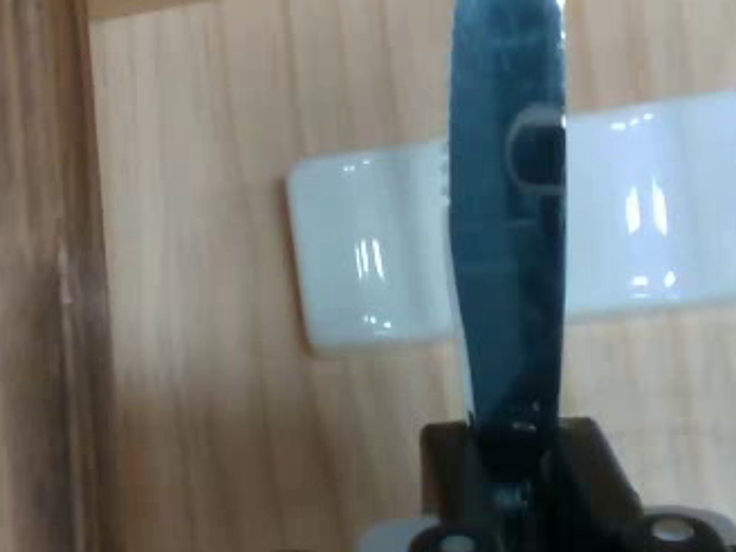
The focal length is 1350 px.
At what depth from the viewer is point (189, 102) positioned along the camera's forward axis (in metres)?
0.329

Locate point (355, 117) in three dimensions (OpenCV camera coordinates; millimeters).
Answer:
(-3, -37, 319)

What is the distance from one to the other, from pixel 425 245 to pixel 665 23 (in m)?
0.074

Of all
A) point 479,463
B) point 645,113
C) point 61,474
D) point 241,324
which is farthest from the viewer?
point 241,324

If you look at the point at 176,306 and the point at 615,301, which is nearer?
the point at 615,301

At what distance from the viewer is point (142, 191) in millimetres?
328

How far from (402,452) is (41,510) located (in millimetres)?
112

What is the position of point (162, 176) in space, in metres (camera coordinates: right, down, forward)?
(-0.050, -0.024, 0.328)

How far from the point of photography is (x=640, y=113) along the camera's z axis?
0.290m

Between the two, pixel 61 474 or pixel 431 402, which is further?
pixel 431 402

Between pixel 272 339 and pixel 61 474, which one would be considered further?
pixel 272 339

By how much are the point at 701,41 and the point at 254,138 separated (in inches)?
4.07

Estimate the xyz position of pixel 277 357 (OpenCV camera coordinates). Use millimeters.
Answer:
(-21, 19, 313)

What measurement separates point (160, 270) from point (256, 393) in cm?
3.9

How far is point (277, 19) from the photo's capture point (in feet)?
1.074

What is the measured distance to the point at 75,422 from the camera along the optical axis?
8.26 inches

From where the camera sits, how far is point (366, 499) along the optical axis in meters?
0.303

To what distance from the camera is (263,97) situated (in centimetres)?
32.5

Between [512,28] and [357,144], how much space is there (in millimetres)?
146

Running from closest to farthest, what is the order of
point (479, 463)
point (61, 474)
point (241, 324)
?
1. point (479, 463)
2. point (61, 474)
3. point (241, 324)

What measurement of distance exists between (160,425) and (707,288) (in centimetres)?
12.7

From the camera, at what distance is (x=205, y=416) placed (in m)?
0.314

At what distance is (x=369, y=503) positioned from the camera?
11.92 inches
